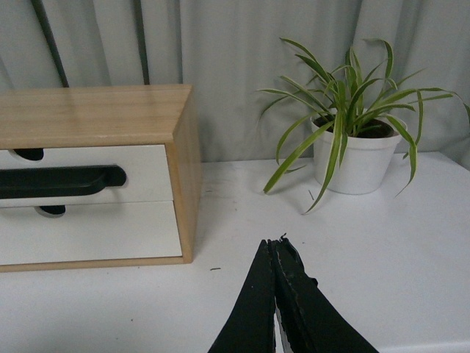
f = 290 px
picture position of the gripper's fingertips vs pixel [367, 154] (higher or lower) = lower
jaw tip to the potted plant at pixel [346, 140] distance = 17.5 in
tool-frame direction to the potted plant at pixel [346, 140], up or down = down
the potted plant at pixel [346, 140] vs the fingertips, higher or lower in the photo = higher
